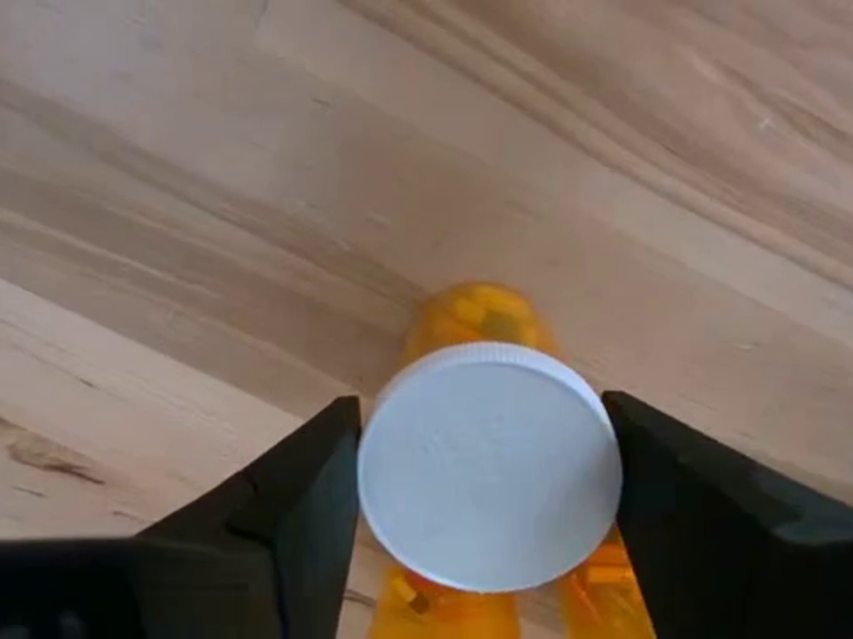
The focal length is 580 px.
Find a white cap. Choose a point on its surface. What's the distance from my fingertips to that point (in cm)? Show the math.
Where the fingertips would meet: at (488, 418), depth ≈ 10.9 cm
White cap: at (487, 464), depth ≈ 9.0 cm
Ahead = object depth − fingertip depth = 9.0 − 10.9 = -1.9 cm
Right of the fingertips ≈ -0.2 cm
Down from the fingertips ≈ 0.4 cm
Distance = √(ahead² + right² + down²) = √((-1.9)² + (-0.2)² + 0.4²) = 2.0 cm
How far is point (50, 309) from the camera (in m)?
0.163
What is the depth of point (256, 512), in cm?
6.3
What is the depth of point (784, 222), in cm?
14.4
